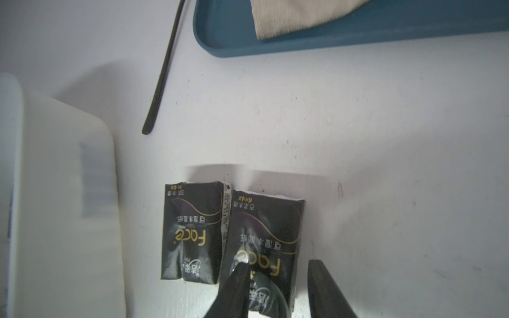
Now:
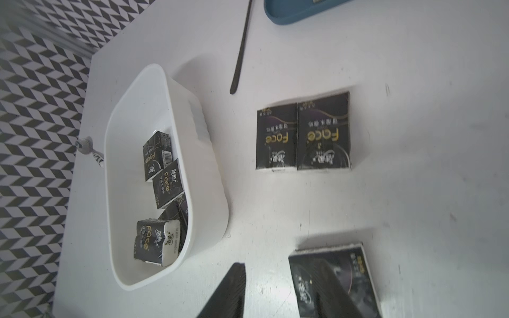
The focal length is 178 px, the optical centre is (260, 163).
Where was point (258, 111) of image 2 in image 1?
[167, 187]
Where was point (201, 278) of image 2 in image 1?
out of view
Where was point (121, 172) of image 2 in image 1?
out of view
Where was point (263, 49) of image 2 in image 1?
[192, 81]
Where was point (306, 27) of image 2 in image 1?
[248, 69]
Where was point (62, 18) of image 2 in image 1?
out of view
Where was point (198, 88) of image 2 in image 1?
[102, 111]
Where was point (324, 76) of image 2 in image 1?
[264, 145]
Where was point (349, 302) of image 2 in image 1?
on the gripper
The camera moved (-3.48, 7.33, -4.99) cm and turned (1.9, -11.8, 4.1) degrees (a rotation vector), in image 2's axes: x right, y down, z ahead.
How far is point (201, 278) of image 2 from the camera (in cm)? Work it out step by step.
Same point in image 1: out of view, so can't triangulate
Estimated depth ≈ 22.7 cm
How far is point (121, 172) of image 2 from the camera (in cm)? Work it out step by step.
Same point in image 1: out of view, so can't triangulate
Estimated depth ≈ 27.2 cm
